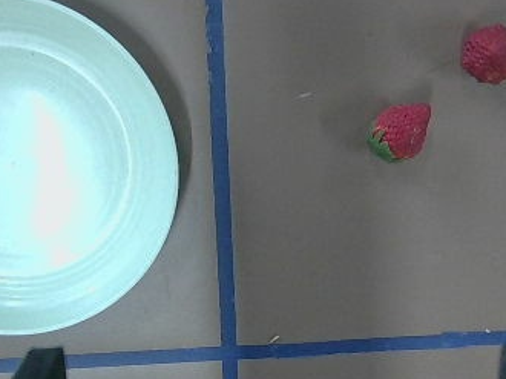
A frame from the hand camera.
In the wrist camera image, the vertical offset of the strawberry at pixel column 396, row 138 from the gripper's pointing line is 0.5 in up.
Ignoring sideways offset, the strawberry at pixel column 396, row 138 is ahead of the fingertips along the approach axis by 10.0 in.
